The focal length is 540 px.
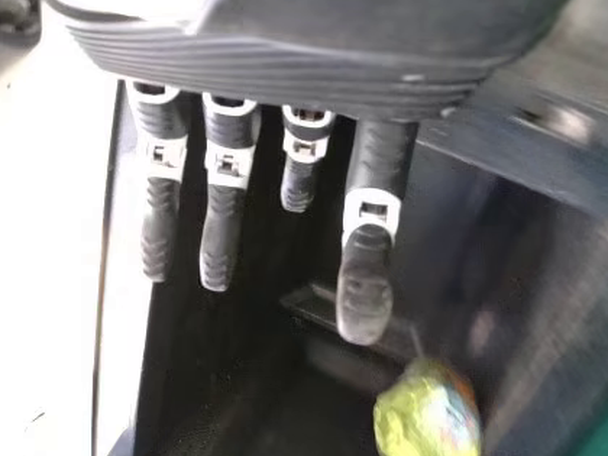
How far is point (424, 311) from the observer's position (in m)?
0.48

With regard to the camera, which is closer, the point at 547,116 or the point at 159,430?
the point at 547,116

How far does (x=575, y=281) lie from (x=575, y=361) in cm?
3.3

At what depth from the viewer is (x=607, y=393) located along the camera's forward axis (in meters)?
0.20

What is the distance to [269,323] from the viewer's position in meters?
0.46

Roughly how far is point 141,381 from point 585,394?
8.99 inches

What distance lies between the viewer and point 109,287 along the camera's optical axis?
0.874 ft

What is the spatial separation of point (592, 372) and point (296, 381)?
0.28 metres

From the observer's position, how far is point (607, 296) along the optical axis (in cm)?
18.7

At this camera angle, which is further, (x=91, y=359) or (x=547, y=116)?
(x=91, y=359)

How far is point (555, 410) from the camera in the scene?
0.21m

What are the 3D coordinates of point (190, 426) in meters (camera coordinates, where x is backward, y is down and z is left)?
(-0.370, 0.144, 0.082)

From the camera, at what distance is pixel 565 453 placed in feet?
0.73

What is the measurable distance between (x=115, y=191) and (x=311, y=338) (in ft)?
0.95

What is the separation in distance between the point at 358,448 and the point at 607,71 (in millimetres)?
343

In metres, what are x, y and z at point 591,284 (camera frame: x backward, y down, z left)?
(-0.190, 0.021, -0.110)

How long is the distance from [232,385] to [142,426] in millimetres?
112

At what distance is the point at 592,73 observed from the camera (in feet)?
0.45

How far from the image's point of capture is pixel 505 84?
0.496 ft

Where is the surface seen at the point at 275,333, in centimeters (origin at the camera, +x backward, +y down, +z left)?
(-47.4, 9.4, 2.5)
